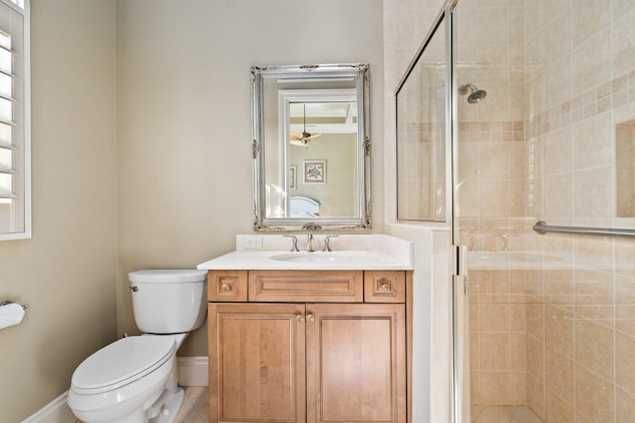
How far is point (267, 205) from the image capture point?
202cm

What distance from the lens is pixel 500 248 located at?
890 mm

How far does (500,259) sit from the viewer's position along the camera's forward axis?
89 cm

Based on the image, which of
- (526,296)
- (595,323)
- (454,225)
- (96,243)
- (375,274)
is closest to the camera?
(595,323)

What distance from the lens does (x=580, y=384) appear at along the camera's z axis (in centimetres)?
67

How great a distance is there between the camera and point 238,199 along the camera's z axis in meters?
2.03

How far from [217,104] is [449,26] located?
1.45 m

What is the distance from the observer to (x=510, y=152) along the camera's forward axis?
2.67 feet

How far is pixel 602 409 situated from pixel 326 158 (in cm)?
164

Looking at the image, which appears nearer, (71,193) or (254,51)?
(71,193)

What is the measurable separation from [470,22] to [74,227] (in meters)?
2.12

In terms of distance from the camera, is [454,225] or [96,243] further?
[96,243]

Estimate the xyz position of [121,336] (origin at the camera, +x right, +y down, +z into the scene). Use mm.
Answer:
(-1314, 839, 2071)

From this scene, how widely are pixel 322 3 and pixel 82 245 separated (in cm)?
209

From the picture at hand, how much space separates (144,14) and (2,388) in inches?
86.6

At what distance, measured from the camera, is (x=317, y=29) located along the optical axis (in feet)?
6.57

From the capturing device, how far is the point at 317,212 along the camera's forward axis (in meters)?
2.01

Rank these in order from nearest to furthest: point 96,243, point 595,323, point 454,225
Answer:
point 595,323
point 454,225
point 96,243

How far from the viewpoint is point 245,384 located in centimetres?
147

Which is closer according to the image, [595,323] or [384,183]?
[595,323]

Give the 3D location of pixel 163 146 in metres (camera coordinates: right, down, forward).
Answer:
(-1.02, -0.43, 2.05)

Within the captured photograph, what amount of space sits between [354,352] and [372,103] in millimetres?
1481

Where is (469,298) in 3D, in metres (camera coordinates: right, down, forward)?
(0.52, 0.30, 1.06)
